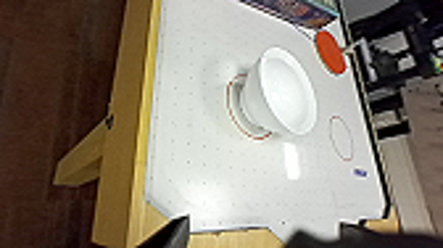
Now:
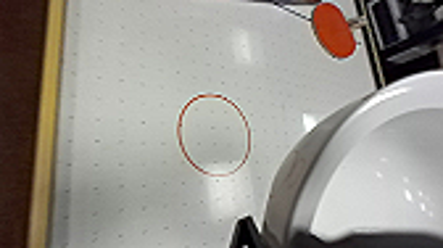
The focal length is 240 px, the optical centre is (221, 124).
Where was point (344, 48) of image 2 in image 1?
[337, 68]
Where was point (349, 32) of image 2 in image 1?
[340, 57]
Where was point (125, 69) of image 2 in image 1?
[192, 41]
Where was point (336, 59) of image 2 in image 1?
[332, 75]
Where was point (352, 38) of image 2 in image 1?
[342, 61]
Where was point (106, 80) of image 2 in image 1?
[180, 45]
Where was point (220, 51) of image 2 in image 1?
[254, 46]
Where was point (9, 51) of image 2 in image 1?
[23, 37]
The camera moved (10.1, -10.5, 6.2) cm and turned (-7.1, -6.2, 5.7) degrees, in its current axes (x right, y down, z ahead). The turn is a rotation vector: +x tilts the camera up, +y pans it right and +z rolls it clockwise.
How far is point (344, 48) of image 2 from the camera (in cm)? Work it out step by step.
Match in image 1: (337, 68)
Lens distortion: small
Without the rotation = (337, 68) rotated by (7.1, 6.2, -5.7) degrees = (368, 17)
Disparity in y = 17 - 48 = -31 px
Pixels from centre = 17 - 124 = -107 px
Depth = (focal length * move down - pixels from centre * move ahead) / disparity = (240 * (-10.5) - (-107) * 6.2) / (-31) = (-2520 - (-663.4)) / (-31) = -1856.6 / (-31) = 59.9 cm
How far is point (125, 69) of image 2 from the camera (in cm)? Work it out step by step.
Match in image 1: (192, 41)
Lens distortion: small
Without the rotation = (192, 41) rotated by (7.1, 6.2, -5.7) degrees = (207, 9)
Disparity in x = 207 - 125 = 82 px
Pixels from centre = 207 - 221 = -14 px
Depth = (focal length * move right - pixels from centre * move ahead) / disparity = (240 * 10.1 - (-14) * 6.2) / 82 = (2424 - (-86.8)) / 82 = 2510.8 / 82 = 30.6 cm
